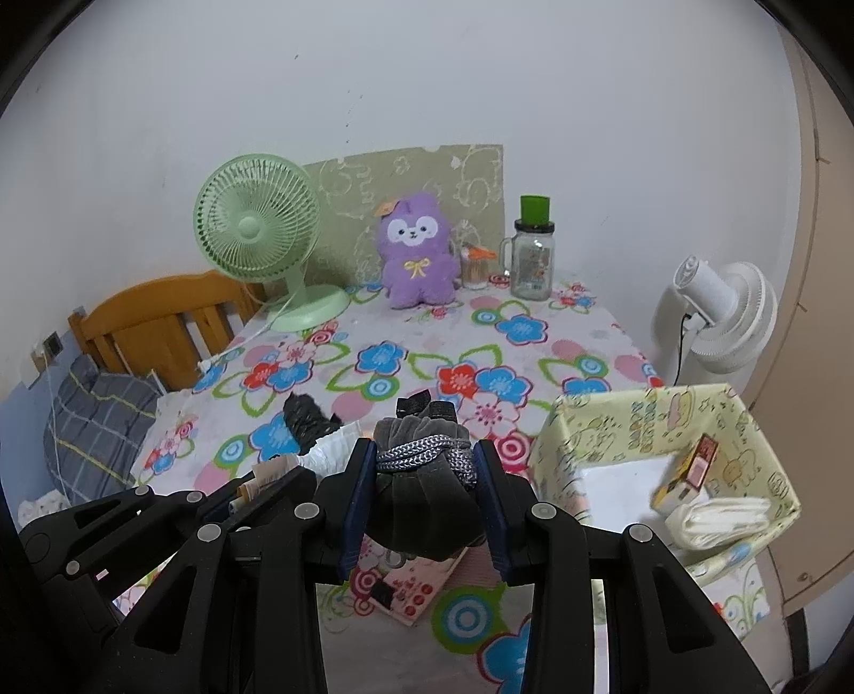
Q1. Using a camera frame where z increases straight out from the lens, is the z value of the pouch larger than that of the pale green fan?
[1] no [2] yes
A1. 1

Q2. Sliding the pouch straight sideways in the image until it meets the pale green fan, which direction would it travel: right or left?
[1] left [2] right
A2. 1

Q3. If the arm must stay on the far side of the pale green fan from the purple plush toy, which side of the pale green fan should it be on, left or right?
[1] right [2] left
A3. 2

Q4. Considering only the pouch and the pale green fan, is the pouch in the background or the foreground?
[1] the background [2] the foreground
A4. 2

